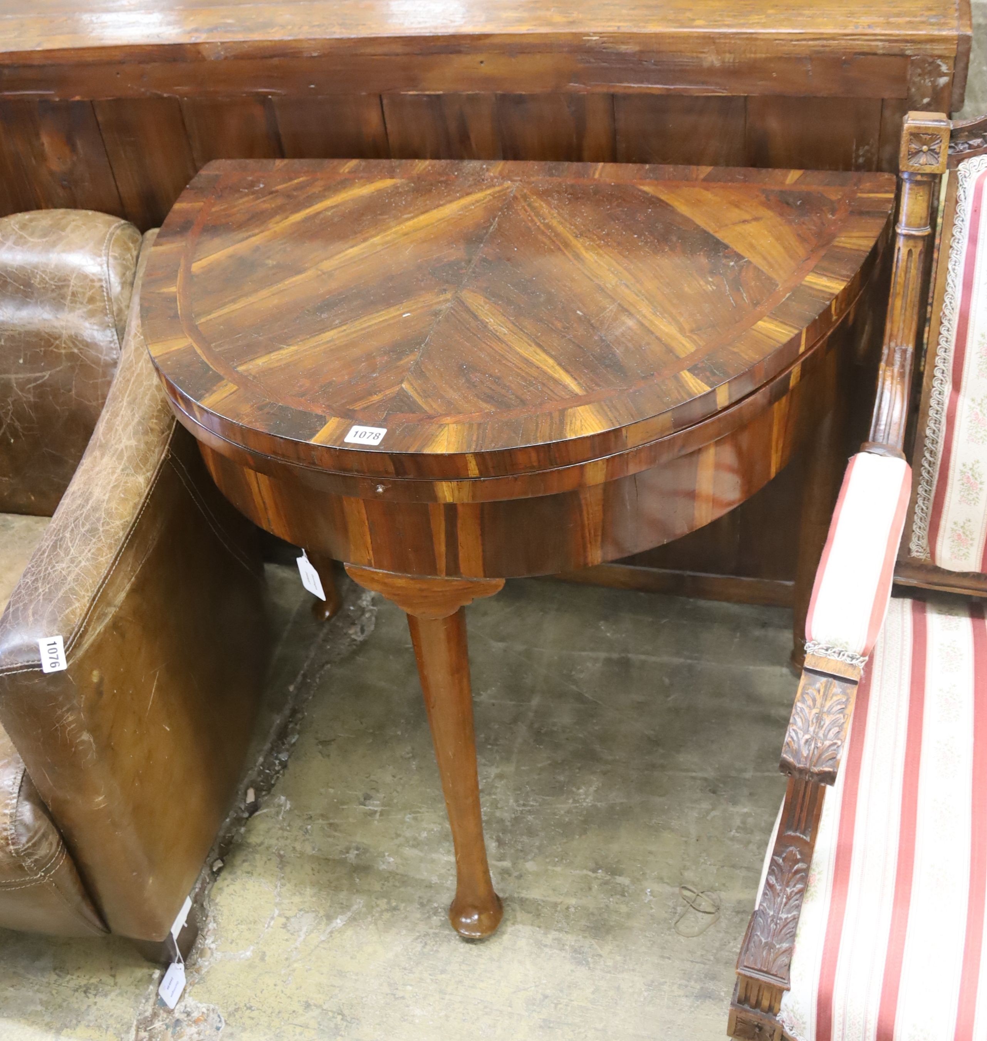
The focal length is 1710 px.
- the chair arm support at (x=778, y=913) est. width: 0.04 meters
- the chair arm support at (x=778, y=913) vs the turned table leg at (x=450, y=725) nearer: the chair arm support
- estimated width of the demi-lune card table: 0.81 meters
